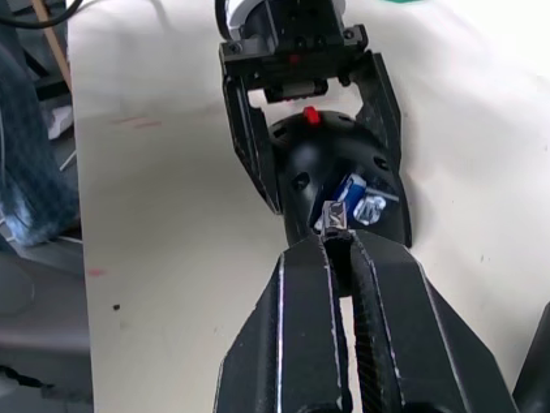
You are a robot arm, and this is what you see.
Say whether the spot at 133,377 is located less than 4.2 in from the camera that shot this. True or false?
false

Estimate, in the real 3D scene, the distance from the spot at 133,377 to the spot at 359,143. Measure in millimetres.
Best guess: 147 mm.

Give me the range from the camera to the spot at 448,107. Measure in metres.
Depth: 0.304 m.

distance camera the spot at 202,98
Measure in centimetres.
33.3 cm from the camera.

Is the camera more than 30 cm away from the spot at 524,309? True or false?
false

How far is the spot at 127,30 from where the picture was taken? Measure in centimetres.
About 40.1 cm.

